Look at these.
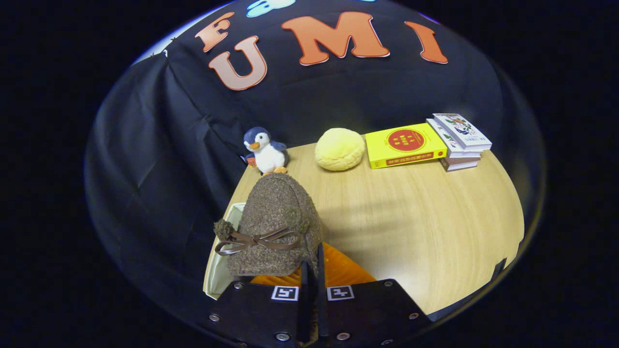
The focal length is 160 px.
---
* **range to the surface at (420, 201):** 13.8 in
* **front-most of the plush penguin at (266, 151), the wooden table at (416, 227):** the wooden table
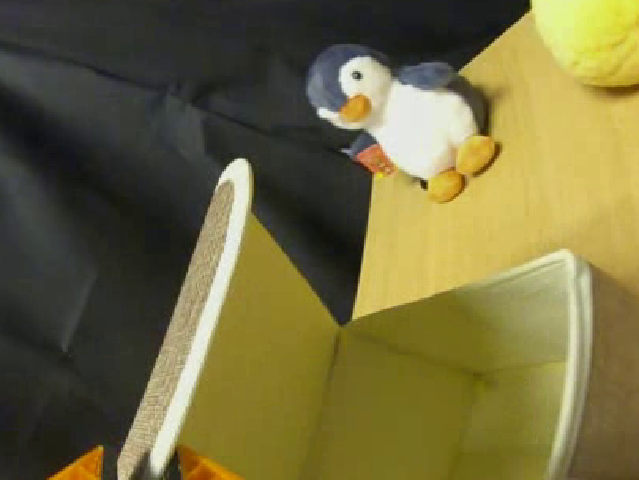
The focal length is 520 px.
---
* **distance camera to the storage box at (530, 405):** 13.4 in
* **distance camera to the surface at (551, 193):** 17.9 in
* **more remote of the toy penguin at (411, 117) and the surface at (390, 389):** the toy penguin at (411, 117)
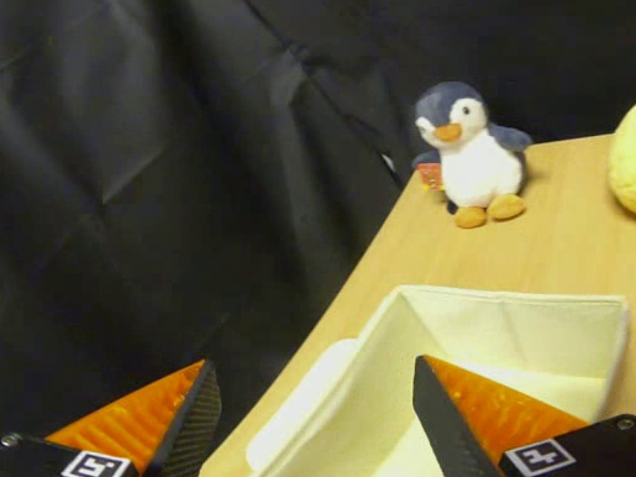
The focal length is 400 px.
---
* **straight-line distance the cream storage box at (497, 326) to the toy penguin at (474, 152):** 12.4 in
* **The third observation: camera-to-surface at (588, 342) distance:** 9.5 in
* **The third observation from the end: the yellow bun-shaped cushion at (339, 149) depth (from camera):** 18.0 in
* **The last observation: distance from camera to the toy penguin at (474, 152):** 19.9 in
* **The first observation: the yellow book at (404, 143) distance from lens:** 17.7 in
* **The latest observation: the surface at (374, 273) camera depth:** 26.2 in
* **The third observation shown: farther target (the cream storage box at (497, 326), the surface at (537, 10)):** the surface at (537, 10)
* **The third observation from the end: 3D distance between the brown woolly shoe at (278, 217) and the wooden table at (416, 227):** 13.5 in
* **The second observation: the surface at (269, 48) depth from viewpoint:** 33.3 in
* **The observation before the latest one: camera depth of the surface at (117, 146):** 36.8 in
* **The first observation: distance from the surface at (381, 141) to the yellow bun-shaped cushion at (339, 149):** 6.7 in
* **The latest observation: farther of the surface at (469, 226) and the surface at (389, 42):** the surface at (389, 42)
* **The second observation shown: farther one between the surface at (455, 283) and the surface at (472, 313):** the surface at (455, 283)
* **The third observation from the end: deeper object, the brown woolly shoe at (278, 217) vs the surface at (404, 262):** the surface at (404, 262)
